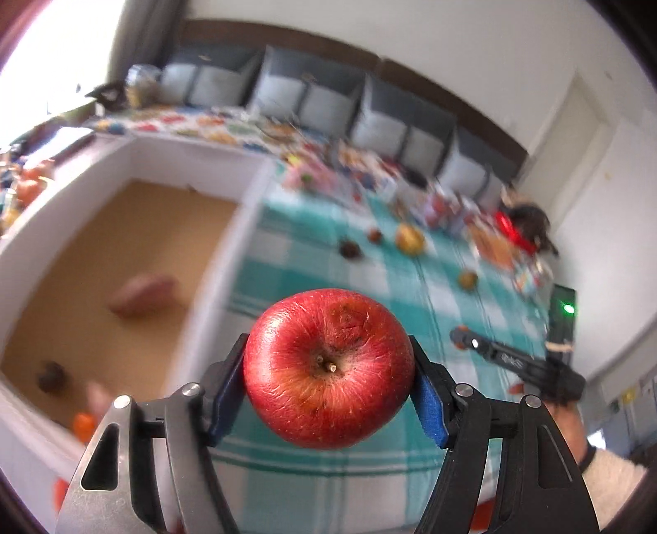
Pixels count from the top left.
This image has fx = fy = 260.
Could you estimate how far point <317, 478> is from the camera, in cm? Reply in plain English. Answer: Point <317, 478> has a depth from the camera of 19.1 cm.
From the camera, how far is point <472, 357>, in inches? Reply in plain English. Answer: The distance from the camera to point <472, 357> is 15.2 in.
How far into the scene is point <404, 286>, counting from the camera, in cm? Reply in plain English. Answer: Measured from the camera, point <404, 286> is 44.9 cm away.
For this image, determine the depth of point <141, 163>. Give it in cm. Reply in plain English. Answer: Along the camera's viewing axis, point <141, 163> is 37.1 cm out.
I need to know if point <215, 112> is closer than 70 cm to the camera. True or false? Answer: False
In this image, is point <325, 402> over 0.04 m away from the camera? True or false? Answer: True
